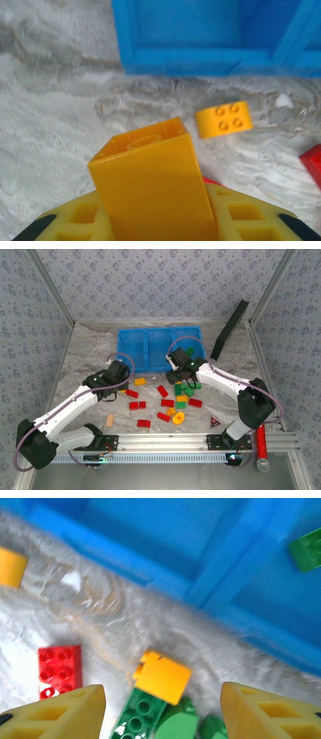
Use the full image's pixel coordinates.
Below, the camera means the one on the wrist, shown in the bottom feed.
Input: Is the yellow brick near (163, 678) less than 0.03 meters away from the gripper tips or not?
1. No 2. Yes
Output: 1
